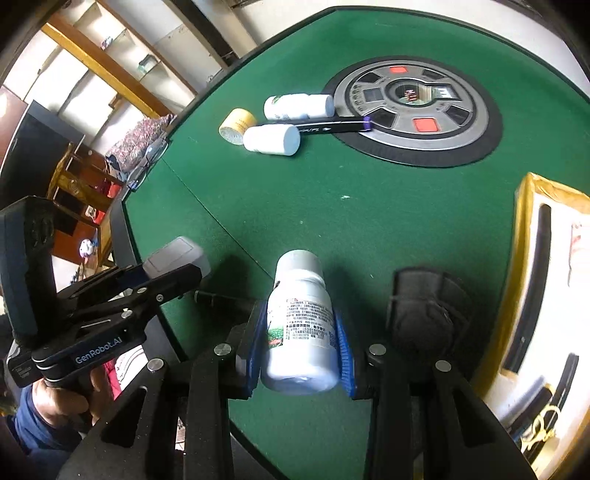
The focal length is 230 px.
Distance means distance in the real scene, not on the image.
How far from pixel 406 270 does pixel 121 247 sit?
421mm

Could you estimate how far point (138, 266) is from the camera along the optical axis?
15.8 centimetres

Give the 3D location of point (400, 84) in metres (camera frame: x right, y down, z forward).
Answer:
(0.128, -0.203, 0.201)

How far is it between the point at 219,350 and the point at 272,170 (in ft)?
0.640

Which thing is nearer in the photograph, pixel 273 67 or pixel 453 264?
pixel 453 264

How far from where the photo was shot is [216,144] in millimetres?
291

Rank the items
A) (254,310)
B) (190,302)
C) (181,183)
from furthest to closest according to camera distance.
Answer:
(181,183) > (190,302) > (254,310)

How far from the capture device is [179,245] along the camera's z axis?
0.536 ft

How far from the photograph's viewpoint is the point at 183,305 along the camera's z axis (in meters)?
0.223

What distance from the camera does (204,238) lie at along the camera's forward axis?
23.8cm

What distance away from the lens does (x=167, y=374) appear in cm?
6.4

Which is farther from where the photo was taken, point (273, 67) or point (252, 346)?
point (273, 67)

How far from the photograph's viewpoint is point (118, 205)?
0.382 m

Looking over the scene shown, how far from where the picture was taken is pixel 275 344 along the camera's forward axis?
0.292 ft

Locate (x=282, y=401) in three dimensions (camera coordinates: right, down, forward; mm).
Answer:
(-11, 123, 155)

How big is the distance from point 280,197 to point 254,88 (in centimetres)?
25.1

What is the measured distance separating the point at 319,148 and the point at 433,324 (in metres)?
0.190

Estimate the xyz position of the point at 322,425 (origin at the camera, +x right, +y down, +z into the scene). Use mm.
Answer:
(20, 137, 137)

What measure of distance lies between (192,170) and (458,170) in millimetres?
331

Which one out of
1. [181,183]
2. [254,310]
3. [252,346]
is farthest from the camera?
[181,183]

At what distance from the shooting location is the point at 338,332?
96 millimetres

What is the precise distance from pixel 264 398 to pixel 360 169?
0.711ft

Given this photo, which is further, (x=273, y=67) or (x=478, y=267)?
(x=273, y=67)
